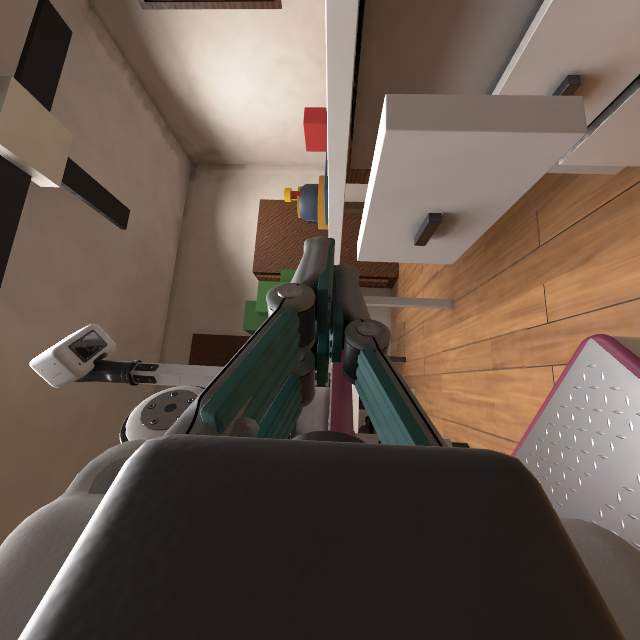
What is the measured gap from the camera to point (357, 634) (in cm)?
1.4

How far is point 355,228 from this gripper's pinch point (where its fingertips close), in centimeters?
361.2

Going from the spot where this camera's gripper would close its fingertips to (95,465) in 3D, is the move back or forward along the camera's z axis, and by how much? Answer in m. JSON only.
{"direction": "back", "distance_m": 0.087}

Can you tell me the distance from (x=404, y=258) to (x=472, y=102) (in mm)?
317

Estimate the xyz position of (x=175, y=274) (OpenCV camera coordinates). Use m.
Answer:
(-1.937, -0.610, 4.000)

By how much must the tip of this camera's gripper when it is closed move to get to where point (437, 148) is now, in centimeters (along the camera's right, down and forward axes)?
(12.3, -17.7, 19.2)

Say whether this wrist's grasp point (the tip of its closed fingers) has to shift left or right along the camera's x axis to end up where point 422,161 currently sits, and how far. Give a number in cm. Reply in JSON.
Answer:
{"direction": "right", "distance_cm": 11.3}

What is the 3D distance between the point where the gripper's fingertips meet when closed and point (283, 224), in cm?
367.6

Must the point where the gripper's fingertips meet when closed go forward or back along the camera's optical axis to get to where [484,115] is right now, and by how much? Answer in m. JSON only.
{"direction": "forward", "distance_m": 0.170}

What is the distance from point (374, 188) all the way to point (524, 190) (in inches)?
7.53

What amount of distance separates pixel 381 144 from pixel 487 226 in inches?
9.88

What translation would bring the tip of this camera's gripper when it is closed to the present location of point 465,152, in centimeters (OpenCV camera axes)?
(15.5, -17.4, 19.5)

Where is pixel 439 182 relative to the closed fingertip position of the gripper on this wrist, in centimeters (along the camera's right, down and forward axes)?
(14.6, -16.4, 24.5)

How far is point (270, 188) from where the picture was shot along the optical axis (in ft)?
13.83

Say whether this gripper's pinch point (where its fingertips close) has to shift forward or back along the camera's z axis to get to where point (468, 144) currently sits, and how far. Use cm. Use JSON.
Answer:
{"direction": "forward", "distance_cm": 18.4}

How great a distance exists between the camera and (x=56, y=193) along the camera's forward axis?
7.545 feet

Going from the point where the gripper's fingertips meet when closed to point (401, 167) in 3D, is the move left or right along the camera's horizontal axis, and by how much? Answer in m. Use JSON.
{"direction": "right", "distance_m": 0.092}

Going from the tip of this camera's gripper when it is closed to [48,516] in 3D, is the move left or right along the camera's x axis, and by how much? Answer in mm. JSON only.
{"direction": "left", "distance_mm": 39}

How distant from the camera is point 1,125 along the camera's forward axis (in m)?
1.44

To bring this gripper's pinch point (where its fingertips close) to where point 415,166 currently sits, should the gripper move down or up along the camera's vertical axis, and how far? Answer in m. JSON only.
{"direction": "up", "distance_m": 0.172}
